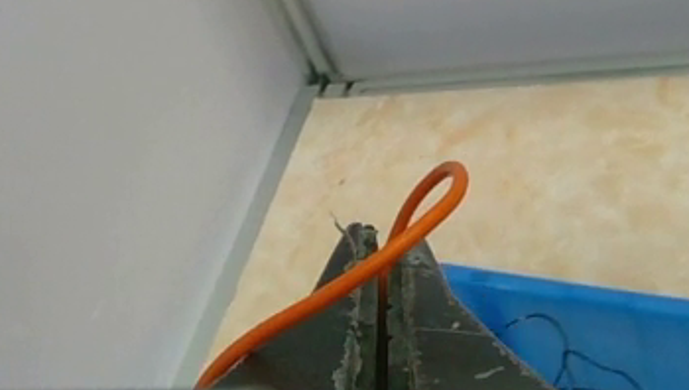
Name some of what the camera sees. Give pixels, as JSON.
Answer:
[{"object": "red-orange cable", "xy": [434, 195]}]

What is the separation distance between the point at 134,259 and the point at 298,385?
0.594 m

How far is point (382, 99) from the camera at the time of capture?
0.809 metres

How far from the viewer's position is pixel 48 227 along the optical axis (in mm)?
584

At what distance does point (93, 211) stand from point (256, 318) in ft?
0.512

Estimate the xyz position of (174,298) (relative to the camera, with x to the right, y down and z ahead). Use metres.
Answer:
(-0.137, 0.082, 0.701)

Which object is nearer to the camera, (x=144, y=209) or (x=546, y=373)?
(x=546, y=373)

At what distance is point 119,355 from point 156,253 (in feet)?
0.277

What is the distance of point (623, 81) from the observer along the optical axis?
0.708m

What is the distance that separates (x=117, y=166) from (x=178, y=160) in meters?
0.072

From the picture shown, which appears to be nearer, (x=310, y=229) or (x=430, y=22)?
(x=310, y=229)

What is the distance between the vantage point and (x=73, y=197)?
0.603 meters

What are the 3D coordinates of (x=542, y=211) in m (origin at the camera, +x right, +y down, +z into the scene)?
(0.153, 0.012, 0.652)

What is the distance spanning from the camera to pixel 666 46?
0.761m

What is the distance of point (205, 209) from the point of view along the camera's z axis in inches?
29.18

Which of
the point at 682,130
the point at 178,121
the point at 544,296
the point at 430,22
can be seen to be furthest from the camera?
the point at 430,22

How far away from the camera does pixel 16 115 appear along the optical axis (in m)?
0.560

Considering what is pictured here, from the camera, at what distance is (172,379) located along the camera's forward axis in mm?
697
